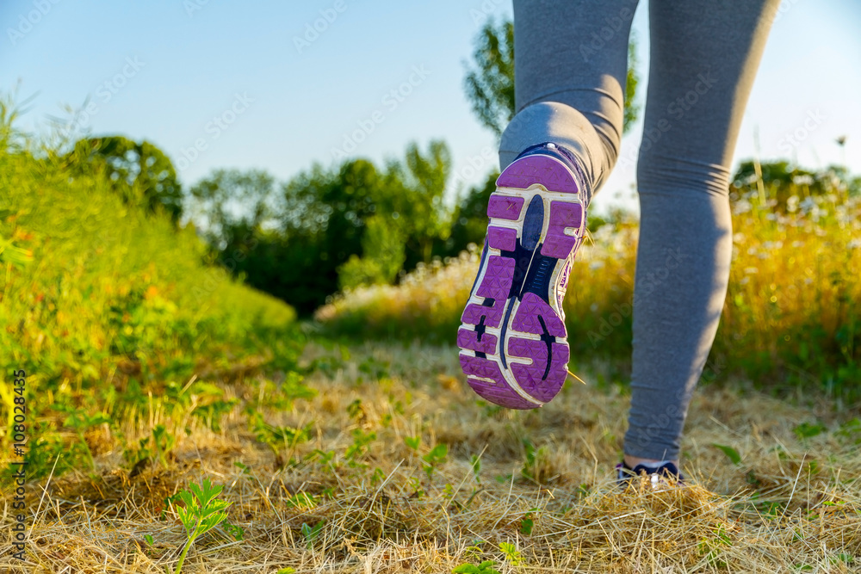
What's the actual width across the running shoe near (524, 280)?
1. 4.9 cm
2. 8.3 cm
2
What would the running shoe near (524, 280) measure tip to tip?
1. 39.5 cm
2. 16.5 cm
3. 25.5 cm
3
What's the range from the camera to the running shoe near (524, 280)?
1. 24.9 cm
2. 121.3 cm
3. 71.6 cm
4. 42.3 cm
3
